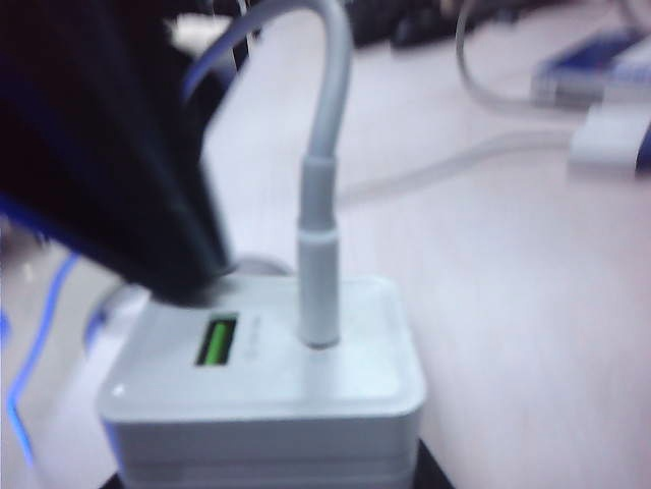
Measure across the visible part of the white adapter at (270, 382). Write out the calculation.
Real size ≈ 4.4 cm
Opposite edges: (105, 382), (423, 382)
Size in the image = 423 - 105 = 318 px
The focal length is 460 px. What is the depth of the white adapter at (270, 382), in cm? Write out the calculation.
Distance = focal length · real size / size in the image = 460 · 4.4 / 318 = 6.4 cm
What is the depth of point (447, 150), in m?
0.389
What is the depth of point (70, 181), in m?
0.073
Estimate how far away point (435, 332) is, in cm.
23.2
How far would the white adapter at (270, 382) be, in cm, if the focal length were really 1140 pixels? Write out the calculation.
Distance = focal length · real size / size in the image = 1140 · 4.4 / 318 = 15.8 cm
